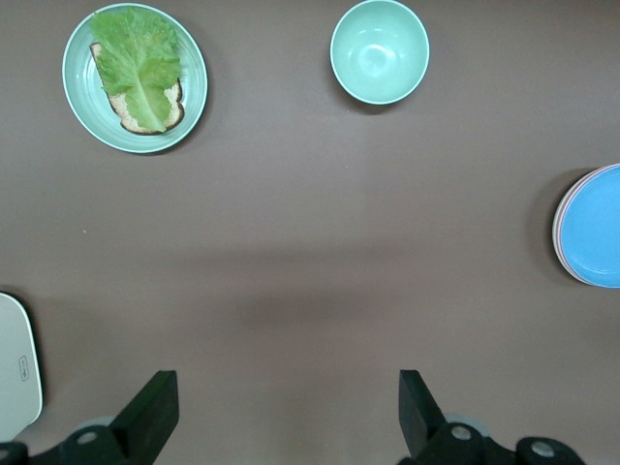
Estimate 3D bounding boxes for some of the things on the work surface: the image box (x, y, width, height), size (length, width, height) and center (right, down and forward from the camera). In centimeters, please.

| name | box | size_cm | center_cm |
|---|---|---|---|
| mint green plate | [62, 3, 145, 150] | [20.2, 19.9, 1.7] | [-25.0, -22.0, 54.5] |

